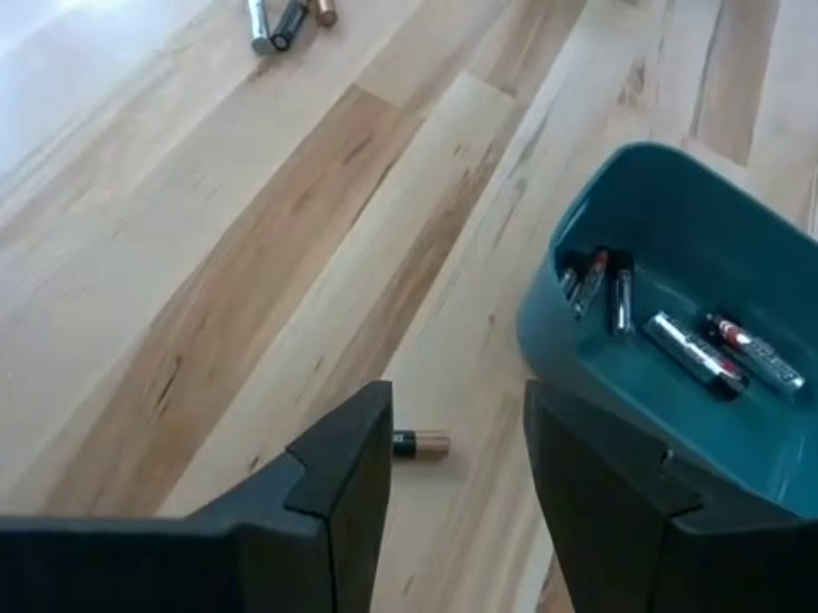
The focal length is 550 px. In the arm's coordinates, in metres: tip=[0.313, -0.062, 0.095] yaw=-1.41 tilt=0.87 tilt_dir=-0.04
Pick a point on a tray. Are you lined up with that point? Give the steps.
Tray: at (720, 343)
Where the gripper would land if it went straight down: (380, 501)
Gap right in the image ≈ 0.158 m
Gap up in the image ≈ 0.075 m
Image right, in the arm's axes = (cos(yaw), sin(yaw)) = (cos(-1.41), sin(-1.41)) = (0.160, -0.987)
Image up, in the arm's axes = (-sin(yaw), cos(yaw)) = (0.987, 0.160)
Move = gap right * image right + gap up * image up = 0.158 * (0.160, -0.987) + 0.075 * (0.987, 0.160) = (0.099, -0.144) m
Target = tip + move = (0.313, -0.062) + (0.099, -0.144) = (0.412, -0.206) m
Length of the move = sqrt(0.099^2 + (-0.144)^2) = 0.175 m
Lined up (within 0.02 m)? 0.175 >= 0.02, so no
